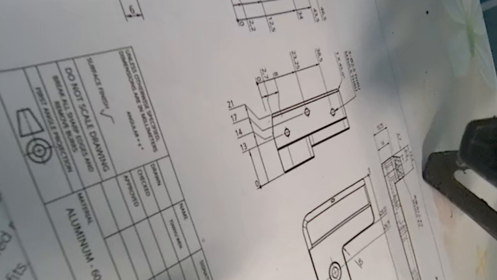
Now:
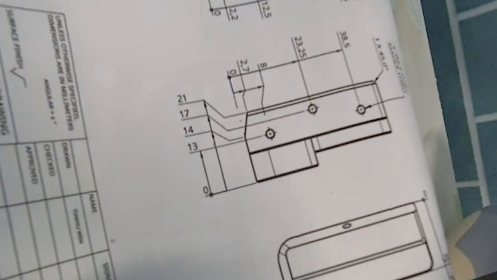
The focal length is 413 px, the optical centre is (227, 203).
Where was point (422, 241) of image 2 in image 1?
moved
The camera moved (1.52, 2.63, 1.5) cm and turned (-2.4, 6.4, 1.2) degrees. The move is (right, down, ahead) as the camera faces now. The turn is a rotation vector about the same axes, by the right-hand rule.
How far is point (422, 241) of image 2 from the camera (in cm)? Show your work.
Match in image 1: it moved, so can't triangulate
Estimated depth ≈ 15.4 cm
